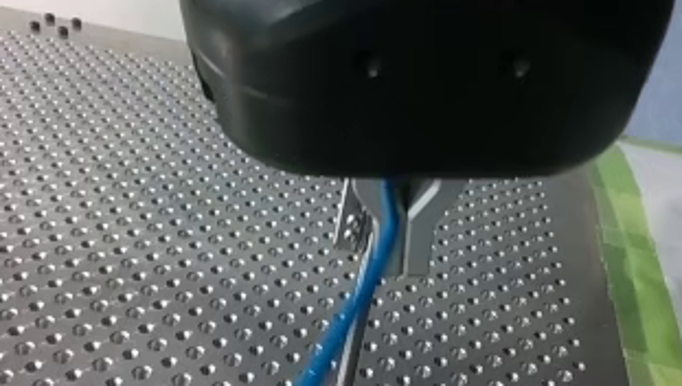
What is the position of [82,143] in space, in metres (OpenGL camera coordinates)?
(-0.198, 0.037, -0.518)

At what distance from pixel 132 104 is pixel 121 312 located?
268 mm

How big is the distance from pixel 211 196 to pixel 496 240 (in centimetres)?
20.9

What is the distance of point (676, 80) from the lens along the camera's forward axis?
79.1 cm

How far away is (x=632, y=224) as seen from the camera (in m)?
0.53

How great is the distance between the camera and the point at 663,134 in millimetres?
720

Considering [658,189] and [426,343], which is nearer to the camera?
[426,343]

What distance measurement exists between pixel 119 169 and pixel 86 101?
120 mm

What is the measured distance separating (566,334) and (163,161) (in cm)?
31.3

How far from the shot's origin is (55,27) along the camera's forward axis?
71.2 cm

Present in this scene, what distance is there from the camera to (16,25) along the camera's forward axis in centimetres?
70.0

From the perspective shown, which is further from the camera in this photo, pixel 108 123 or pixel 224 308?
pixel 108 123

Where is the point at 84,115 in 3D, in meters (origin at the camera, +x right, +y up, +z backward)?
(-0.210, 0.063, -0.556)

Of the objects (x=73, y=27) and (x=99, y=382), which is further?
(x=73, y=27)

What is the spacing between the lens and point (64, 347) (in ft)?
1.11

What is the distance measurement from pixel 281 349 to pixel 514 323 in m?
0.14

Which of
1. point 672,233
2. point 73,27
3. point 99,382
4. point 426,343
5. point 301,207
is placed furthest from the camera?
point 73,27

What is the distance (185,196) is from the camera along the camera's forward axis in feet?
1.55

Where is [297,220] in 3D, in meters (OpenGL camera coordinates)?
(-0.031, -0.019, -0.465)

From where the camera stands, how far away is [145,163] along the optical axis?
0.50 m

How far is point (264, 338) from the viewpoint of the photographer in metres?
0.36

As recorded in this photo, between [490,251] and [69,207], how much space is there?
0.29m

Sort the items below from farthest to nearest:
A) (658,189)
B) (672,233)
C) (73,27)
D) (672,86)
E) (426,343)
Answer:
(672,86)
(73,27)
(658,189)
(672,233)
(426,343)
